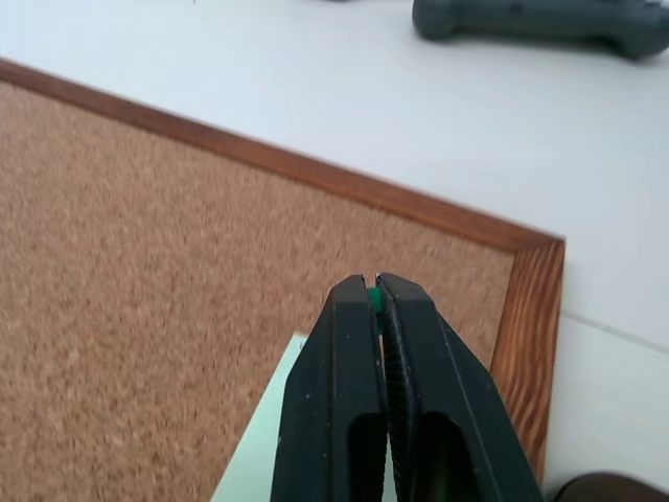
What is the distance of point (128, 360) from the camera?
0.122 meters

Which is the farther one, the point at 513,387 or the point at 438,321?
the point at 513,387

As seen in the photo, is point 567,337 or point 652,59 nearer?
point 567,337

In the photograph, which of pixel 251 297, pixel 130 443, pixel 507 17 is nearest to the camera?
pixel 130 443

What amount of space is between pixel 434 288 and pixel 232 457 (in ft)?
0.281

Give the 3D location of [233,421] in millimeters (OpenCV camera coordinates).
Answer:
(-26, 46, 111)

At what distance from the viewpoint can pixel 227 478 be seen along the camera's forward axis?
4.01 inches

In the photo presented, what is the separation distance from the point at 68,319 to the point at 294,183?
0.332 ft

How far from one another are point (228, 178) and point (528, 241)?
130mm

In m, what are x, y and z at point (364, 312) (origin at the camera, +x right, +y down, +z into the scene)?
(0.006, 0.011, 0.077)

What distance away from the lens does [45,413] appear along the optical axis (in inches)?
4.31

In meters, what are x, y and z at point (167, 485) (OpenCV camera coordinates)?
(-0.040, 0.058, 0.100)

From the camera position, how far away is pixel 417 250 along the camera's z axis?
161 millimetres

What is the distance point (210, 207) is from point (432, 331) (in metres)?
0.122

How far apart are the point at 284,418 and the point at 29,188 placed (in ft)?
0.561

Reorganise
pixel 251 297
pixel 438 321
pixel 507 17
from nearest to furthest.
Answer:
pixel 438 321, pixel 251 297, pixel 507 17

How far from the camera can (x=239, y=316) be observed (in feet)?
0.442

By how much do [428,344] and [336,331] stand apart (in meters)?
0.016

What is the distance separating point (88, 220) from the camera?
161mm

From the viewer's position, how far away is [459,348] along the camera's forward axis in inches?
2.76

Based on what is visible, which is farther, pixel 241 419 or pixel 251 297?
pixel 251 297

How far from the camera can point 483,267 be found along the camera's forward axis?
0.514 feet

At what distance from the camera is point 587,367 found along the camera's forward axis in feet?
0.478
